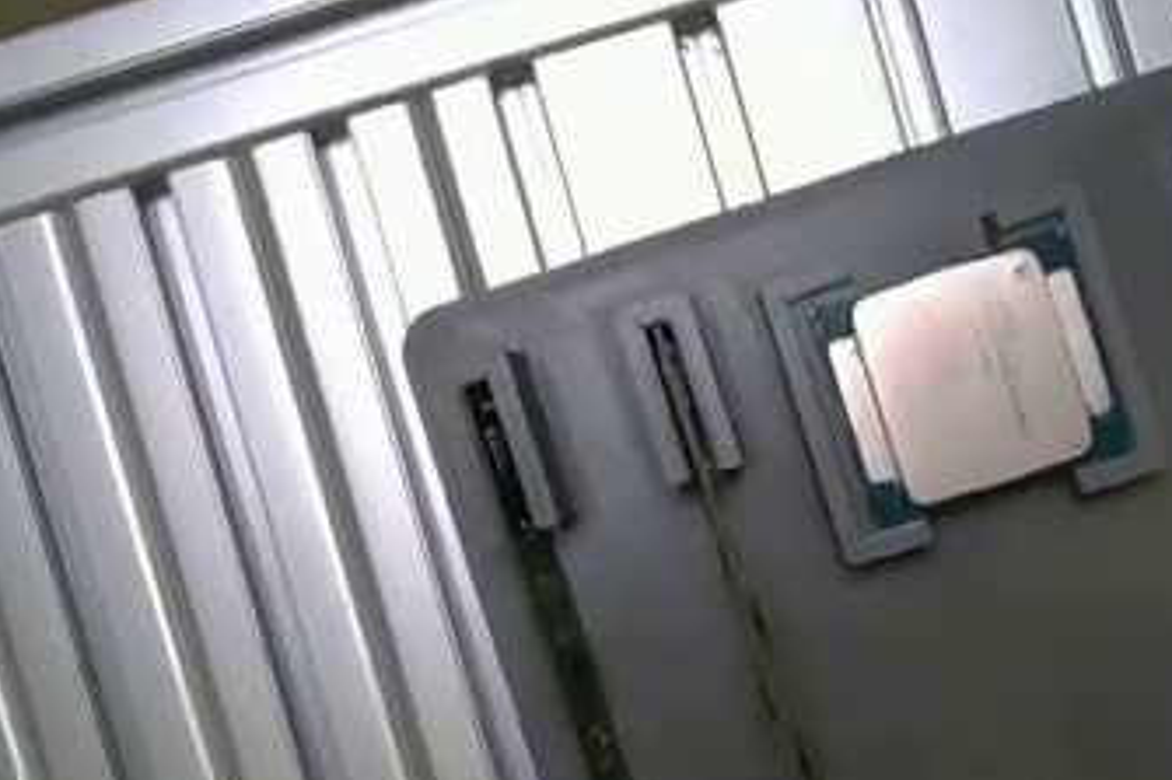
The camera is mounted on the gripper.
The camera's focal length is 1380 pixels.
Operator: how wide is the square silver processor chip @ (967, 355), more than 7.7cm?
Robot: nope
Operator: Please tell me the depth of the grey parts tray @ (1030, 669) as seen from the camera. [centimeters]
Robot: 27.7cm
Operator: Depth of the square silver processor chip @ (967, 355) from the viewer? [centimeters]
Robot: 26.3cm
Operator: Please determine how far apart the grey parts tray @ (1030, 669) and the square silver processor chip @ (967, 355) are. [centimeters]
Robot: 6.5cm
